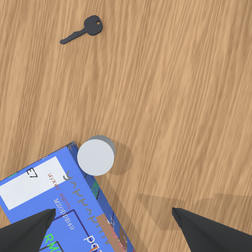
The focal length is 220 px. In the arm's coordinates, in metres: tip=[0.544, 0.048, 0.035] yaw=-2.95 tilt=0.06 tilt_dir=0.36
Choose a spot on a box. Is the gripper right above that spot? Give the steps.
Box: at (71, 201)
Going straight down, the gripper lands at: (118, 167)
Error right in the picture ≈ -0.048 m
Error up in the picture ≈ -0.025 m
Picture right, in the arm's axes = (cos(yaw), sin(yaw)) = (cos(-2.95), sin(-2.95)) = (-0.982, -0.190)
Picture up, in the arm's axes = (-sin(yaw), cos(yaw)) = (0.190, -0.982)
Move = error right × picture right + error up × picture up = -0.048 × (-0.982, -0.190) + (-0.025) × (0.190, -0.982) = (0.042, 0.034) m
Target = tip + move = (0.544, 0.048) + (0.042, 0.034) = (0.586, 0.082) m
Distance to move = √(0.042² + 0.034²) = 0.054 m
Lined up (within 0.02 m)? 0.054 ≥ 0.02, so no
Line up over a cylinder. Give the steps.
Cylinder: at (96, 155)
Going straight down, the gripper lands at: (118, 167)
Error right in the picture ≈ -0.020 m
Error up in the picture ≈ 0.022 m
Picture right, in the arm's axes = (cos(yaw), sin(yaw)) = (cos(-2.95), sin(-2.95)) = (-0.982, -0.190)
Picture up, in the arm's axes = (-sin(yaw), cos(yaw)) = (0.190, -0.982)
Move = error right × picture right + error up × picture up = -0.020 × (-0.982, -0.190) + 0.022 × (0.190, -0.982) = (0.024, -0.018) m
Target = tip + move = (0.544, 0.048) + (0.024, -0.018) = (0.568, 0.030) m
Distance to move = √(0.024² + (-0.018)²) = 0.030 m
Lined up to begin with (within 0.02 m)? 0.030 ≥ 0.02, so no
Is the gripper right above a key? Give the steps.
Key: at (87, 28)
Going straight down, the gripper lands at: (118, 167)
Error right in the picture ≈ -0.031 m
Error up in the picture ≈ 0.159 m
Picture right, in the arm's axes = (cos(yaw), sin(yaw)) = (cos(-2.95), sin(-2.95)) = (-0.982, -0.190)
Picture up, in the arm's axes = (-sin(yaw), cos(yaw)) = (0.190, -0.982)
Move = error right × picture right + error up × picture up = -0.031 × (-0.982, -0.190) + 0.159 × (0.190, -0.982) = (0.061, -0.150) m
Target = tip + move = (0.544, 0.048) + (0.061, -0.150) = (0.605, -0.102) m
Distance to move = √(0.061² + (-0.150)²) = 0.162 m
Lined up (within 0.02 m)? 0.162 ≥ 0.02, so no
